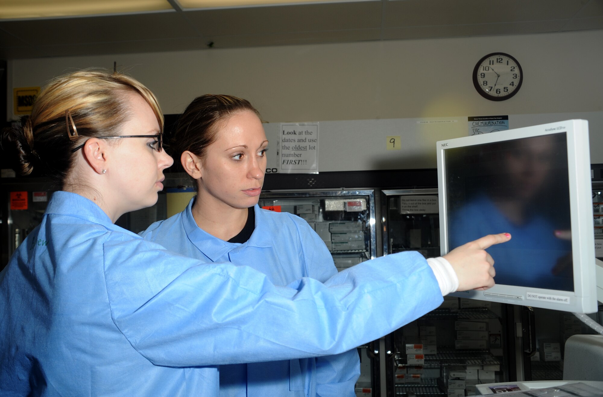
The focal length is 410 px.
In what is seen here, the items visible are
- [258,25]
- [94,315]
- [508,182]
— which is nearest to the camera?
[94,315]

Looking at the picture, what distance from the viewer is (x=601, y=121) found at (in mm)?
3072

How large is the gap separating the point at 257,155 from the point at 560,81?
308 centimetres

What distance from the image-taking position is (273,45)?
3559mm

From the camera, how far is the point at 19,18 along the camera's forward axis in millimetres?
3021

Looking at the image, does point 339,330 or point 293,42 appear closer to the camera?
point 339,330

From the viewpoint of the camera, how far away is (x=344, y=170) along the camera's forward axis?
10.6 feet

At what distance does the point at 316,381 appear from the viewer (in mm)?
1396

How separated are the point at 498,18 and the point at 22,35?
372 centimetres

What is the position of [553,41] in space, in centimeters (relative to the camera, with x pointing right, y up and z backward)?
(207, 129, -340)

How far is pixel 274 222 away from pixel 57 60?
130 inches

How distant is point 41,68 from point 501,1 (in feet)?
12.5

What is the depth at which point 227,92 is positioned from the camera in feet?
11.9

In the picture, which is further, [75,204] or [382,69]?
[382,69]

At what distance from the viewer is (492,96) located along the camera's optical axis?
3379 mm

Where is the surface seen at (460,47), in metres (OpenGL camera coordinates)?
(1.32, 1.26, -3.44)

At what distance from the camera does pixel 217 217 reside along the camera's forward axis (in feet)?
4.93

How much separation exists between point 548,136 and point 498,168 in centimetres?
15

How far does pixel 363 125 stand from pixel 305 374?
223cm

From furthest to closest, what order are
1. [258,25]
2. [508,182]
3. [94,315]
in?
[258,25]
[508,182]
[94,315]

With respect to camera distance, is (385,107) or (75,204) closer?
(75,204)

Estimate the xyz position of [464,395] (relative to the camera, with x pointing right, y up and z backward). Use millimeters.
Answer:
(1253, -1512, -3180)

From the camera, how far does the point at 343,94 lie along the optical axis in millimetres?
3500
